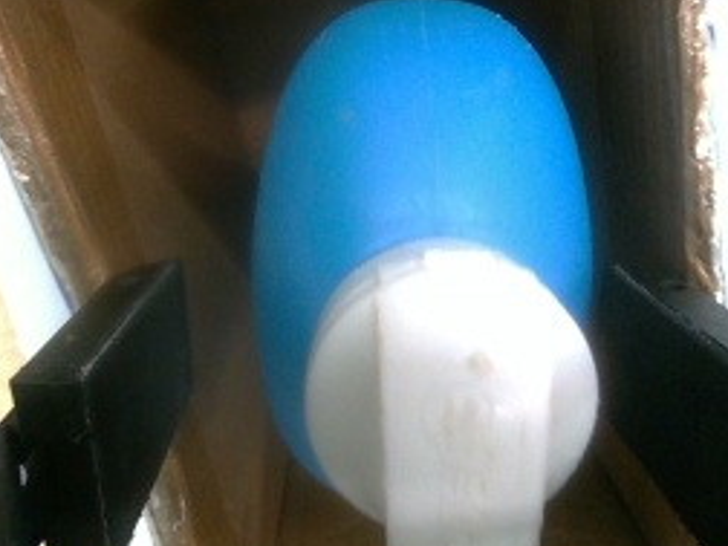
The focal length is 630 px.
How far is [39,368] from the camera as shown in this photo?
0.07 metres

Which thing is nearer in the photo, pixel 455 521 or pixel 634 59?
pixel 455 521

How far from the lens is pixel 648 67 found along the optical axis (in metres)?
0.10

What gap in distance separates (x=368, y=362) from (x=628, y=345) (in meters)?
0.04

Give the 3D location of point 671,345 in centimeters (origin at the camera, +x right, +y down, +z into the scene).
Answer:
(3.8, 0.9, 8.0)

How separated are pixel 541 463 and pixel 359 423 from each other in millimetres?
19

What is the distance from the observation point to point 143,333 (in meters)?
0.08

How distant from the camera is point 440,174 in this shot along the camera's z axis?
2.78 inches

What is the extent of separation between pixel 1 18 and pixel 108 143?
0.099 ft

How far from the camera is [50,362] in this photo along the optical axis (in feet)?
0.22

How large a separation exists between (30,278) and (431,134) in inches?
10.17

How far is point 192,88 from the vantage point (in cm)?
18.5

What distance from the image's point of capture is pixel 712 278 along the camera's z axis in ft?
0.27

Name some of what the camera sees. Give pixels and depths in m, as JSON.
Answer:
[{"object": "blue bottle", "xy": [426, 180], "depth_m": 0.070}]

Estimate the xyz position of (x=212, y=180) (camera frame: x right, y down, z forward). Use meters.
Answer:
(-0.045, -0.027, 0.183)

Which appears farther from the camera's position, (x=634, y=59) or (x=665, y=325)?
(x=634, y=59)

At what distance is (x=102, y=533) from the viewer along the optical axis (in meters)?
0.07

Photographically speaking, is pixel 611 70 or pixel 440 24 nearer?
pixel 440 24
